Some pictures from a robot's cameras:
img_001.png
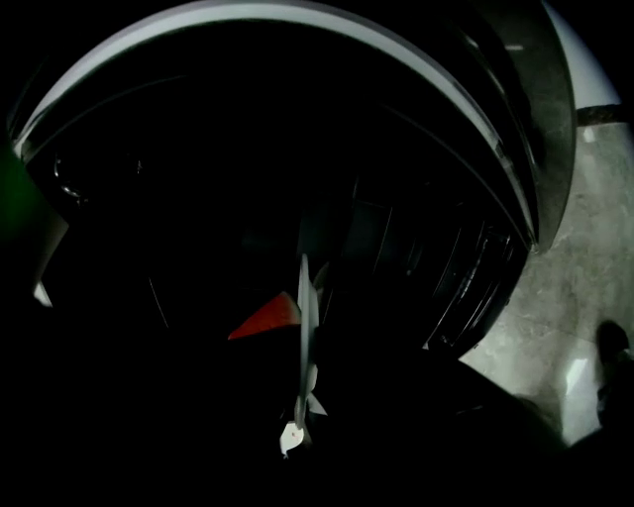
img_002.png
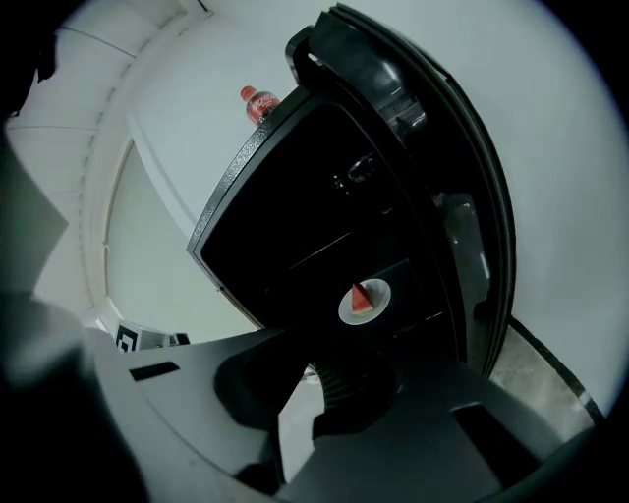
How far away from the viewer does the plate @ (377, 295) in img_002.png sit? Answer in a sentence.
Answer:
Its depth is about 35.3 centimeters.
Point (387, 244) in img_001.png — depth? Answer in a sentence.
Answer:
It's roughly 42.8 centimeters from the lens.
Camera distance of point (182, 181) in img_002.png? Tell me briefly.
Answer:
Approximately 56.6 centimeters.
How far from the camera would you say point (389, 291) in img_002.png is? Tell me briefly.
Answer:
Roughly 34.3 centimeters from the viewpoint.
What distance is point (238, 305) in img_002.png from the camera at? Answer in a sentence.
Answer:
Point (238, 305) in img_002.png sits about 28.5 centimeters away.
